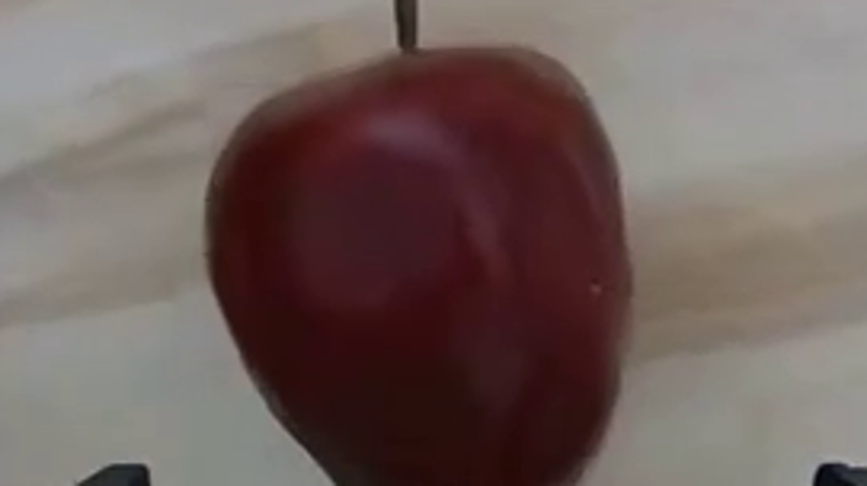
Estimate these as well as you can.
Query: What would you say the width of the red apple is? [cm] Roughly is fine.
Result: 6
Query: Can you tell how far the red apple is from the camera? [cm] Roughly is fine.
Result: 14
